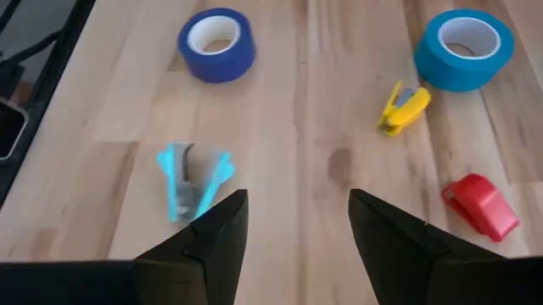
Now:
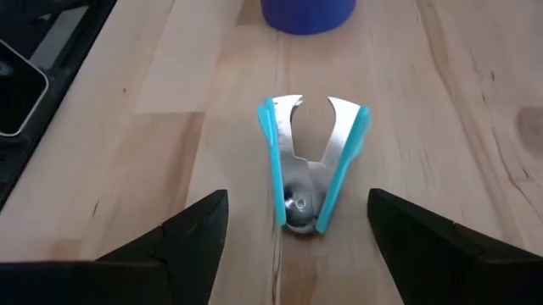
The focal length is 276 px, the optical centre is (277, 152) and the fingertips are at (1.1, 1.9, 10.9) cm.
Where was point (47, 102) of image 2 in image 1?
[26, 131]
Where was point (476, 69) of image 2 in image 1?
[318, 119]
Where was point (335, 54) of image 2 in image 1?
[233, 100]
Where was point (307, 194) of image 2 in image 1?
[188, 204]
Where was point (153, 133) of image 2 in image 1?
[104, 157]
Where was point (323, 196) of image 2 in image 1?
[197, 206]
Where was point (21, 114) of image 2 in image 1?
[9, 142]
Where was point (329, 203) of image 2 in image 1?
[199, 211]
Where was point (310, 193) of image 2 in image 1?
[191, 204]
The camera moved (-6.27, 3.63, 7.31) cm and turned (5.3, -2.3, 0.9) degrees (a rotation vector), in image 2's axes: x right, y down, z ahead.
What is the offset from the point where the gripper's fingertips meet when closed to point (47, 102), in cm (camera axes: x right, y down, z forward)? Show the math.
Match in image 1: (26, 131)
Lens distortion: small
Corrected for the turn = (26, 131) rotated by (-5.3, 2.3, -0.9) degrees = (46, 161)
Shift in y = 161 − 102 = 59 px
Pixels from centre = 161 − 152 = 9 px
Depth = (focal length × move down − pixels from centre × move ahead) / shift = (276 × 3.63 − 9 × 7.31) / 59 = (1001.88 − 65.79) / 59 = 936.09 / 59 = 15.9 cm
Right of the camera ≈ -13.5 cm
Down from the camera ≈ -2.9 cm
Offset = (right, down, depth) − fingertips = (-13.5, -2.9, 15.9) − (1.1, 1.9, 10.9) = (-14.6, -4.8, 5.0) cm
Between the fingers? no
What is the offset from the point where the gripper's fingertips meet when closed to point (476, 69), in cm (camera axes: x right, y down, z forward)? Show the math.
Match in image 1: (318, 119)
Lens distortion: small
Corrected for the turn = (318, 119) rotated by (-5.3, 2.3, -0.9) degrees = (329, 144)
Shift in x = 329 − 476 = -147 px
Pixels from centre = 329 − 277 = 52 px
Depth = (focal length × move right − pixels from centre × move ahead) / shift = (276 × (-6.27) − 52 × 7.31) / (-147) = (-1730.52 − 380.12) / (-147) = -2110.64 / (-147) = 14.4 cm
Right of the camera = (x − centre x) × depth / focal length = (476 − 277) × 14.4 / 276 = 10.4 cm
Down from the camera = (y − centre y) × depth / focal length = (69 − 152) × 14.4 / 276 = -4.3 cm
Offset = (right, down, depth) − fingertips = (10.4, -4.3, 14.4) − (1.1, 1.9, 10.9) = (9.3, -6.2, 3.5) cm
Between the fingers? no
